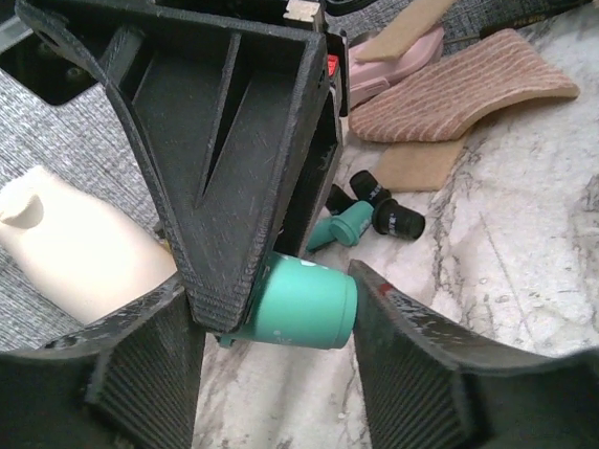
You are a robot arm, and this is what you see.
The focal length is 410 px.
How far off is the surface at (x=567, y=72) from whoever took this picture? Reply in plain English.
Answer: The camera is separated from the surface at (x=567, y=72) by 16.5 in.
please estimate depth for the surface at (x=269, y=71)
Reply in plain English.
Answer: The camera's distance to the surface at (x=269, y=71) comes out to 4.6 in.
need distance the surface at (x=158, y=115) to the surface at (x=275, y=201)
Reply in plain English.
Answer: The surface at (x=158, y=115) and the surface at (x=275, y=201) sit about 1.9 in from each other.
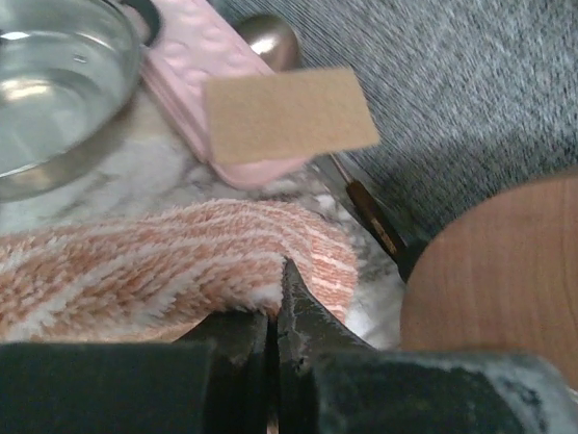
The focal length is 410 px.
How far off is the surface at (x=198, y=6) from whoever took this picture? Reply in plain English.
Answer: The camera is separated from the surface at (x=198, y=6) by 18.1 in.
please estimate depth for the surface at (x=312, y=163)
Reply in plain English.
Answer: The camera's distance to the surface at (x=312, y=163) comes out to 17.5 in.
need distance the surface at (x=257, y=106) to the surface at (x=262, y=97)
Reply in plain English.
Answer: The surface at (x=257, y=106) and the surface at (x=262, y=97) sit about 0.5 in from each other.
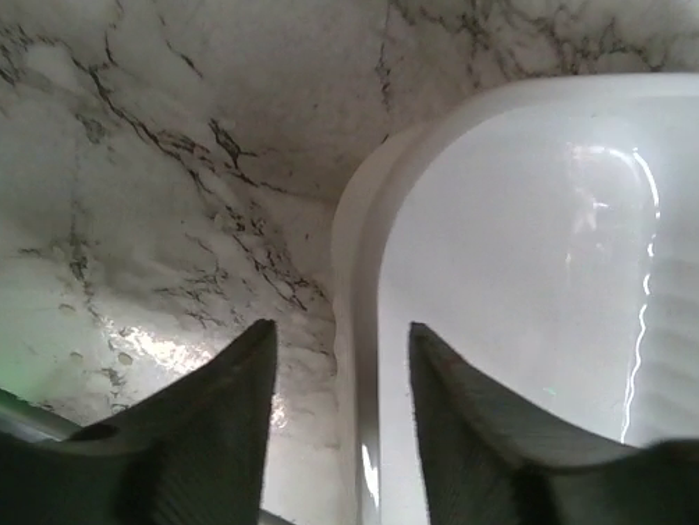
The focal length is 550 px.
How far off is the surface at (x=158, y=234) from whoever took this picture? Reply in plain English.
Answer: The camera is separated from the surface at (x=158, y=234) by 6.8 in.
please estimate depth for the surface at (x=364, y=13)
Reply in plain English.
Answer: The camera's distance to the surface at (x=364, y=13) comes out to 6.9 in.
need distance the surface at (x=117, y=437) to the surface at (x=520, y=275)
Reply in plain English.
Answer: The surface at (x=117, y=437) and the surface at (x=520, y=275) sit about 6.8 in from each other.
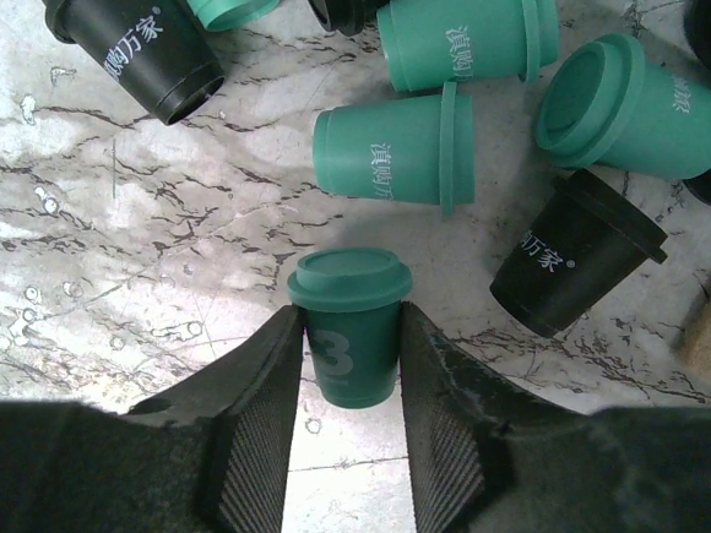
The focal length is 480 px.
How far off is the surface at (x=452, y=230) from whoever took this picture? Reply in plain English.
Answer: The camera is separated from the surface at (x=452, y=230) by 6.2 in.
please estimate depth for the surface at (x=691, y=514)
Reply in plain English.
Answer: The camera's distance to the surface at (x=691, y=514) comes out to 1.2 in.
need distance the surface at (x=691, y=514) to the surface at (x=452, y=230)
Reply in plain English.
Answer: The surface at (x=691, y=514) and the surface at (x=452, y=230) sit about 5.1 in from each other.
